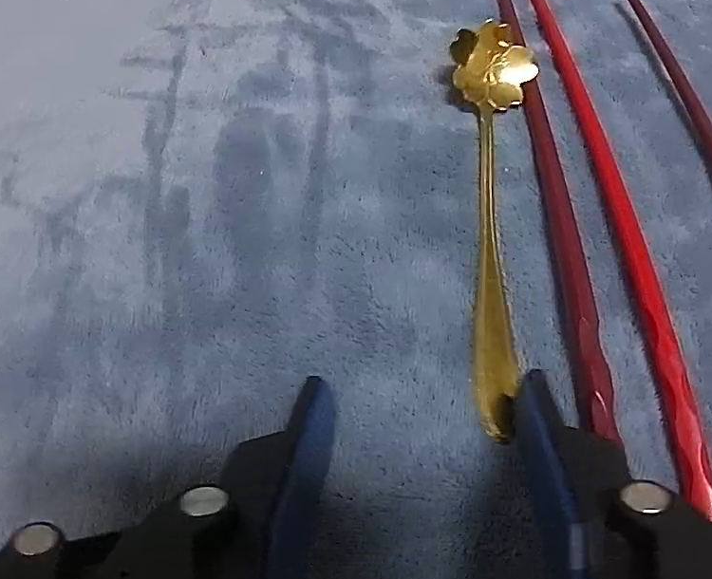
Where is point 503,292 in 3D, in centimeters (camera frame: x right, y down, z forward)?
(3.5, 0.1, 13.7)

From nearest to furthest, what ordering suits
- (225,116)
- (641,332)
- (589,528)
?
(589,528), (641,332), (225,116)

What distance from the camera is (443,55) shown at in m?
0.177

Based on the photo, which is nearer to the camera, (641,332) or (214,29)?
(641,332)

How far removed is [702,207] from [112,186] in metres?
0.169

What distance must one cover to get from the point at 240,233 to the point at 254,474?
0.230ft

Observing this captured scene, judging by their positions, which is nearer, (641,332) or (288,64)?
(641,332)

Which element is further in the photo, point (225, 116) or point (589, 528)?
point (225, 116)

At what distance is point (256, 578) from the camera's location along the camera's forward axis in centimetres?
7.0

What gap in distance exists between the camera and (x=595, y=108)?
0.549 ft

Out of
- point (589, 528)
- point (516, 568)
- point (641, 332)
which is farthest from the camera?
point (641, 332)

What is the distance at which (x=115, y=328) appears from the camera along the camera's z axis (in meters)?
0.130

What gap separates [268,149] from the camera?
155 mm

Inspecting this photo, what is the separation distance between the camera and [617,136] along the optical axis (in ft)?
0.531

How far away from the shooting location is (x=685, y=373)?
0.124 m

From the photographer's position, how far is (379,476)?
11.6 cm

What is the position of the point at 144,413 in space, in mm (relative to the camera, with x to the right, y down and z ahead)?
(-46, 27, 120)

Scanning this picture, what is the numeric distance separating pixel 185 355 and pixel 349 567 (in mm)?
58

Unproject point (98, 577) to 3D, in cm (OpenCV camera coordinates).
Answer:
(-3.8, 4.2, 7.1)

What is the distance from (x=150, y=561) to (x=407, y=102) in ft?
0.460

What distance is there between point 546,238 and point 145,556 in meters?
0.119

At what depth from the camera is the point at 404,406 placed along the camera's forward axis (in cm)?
12.3

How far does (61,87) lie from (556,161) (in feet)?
0.519
